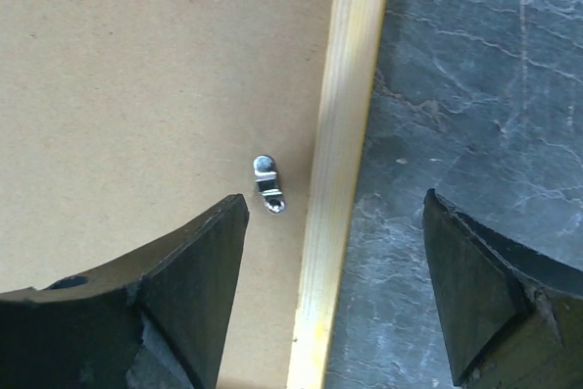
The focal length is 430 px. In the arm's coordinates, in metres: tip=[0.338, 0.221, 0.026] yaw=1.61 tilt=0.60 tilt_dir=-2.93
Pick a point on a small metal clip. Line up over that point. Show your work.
Small metal clip: at (263, 163)
Spot straight below the gripper: (336, 192)
Error right in the picture ≈ -0.030 m
Error up in the picture ≈ 0.009 m
Picture right, in the arm's axes = (cos(yaw), sin(yaw)) = (cos(1.61), sin(1.61)) = (-0.039, 0.999)
Picture up, in the arm's axes = (-sin(yaw), cos(yaw)) = (-0.999, -0.039)
Move = error right × picture right + error up × picture up = -0.030 × (-0.039, 0.999) + 0.009 × (-0.999, -0.039) = (-0.008, -0.030) m
Goal = tip + move = (0.338, 0.221) + (-0.008, -0.030) = (0.330, 0.191) m
Distance to move = √((-0.008)² + (-0.030)²) = 0.031 m
Lined up before the move (within 0.02 m)? 0.031 ≥ 0.02, so no
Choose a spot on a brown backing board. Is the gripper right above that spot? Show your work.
Brown backing board: at (127, 33)
Spot straight below the gripper: (336, 192)
Error right in the picture ≈ -0.078 m
Error up in the picture ≈ 0.058 m
Picture right, in the arm's axes = (cos(yaw), sin(yaw)) = (cos(1.61), sin(1.61)) = (-0.039, 0.999)
Picture up, in the arm's axes = (-sin(yaw), cos(yaw)) = (-0.999, -0.039)
Move = error right × picture right + error up × picture up = -0.078 × (-0.039, 0.999) + 0.058 × (-0.999, -0.039) = (-0.055, -0.080) m
Goal = tip + move = (0.338, 0.221) + (-0.055, -0.080) = (0.283, 0.141) m
Distance to move = √((-0.055)² + (-0.080)²) = 0.097 m
Lined up (within 0.02 m)? 0.097 ≥ 0.02, so no
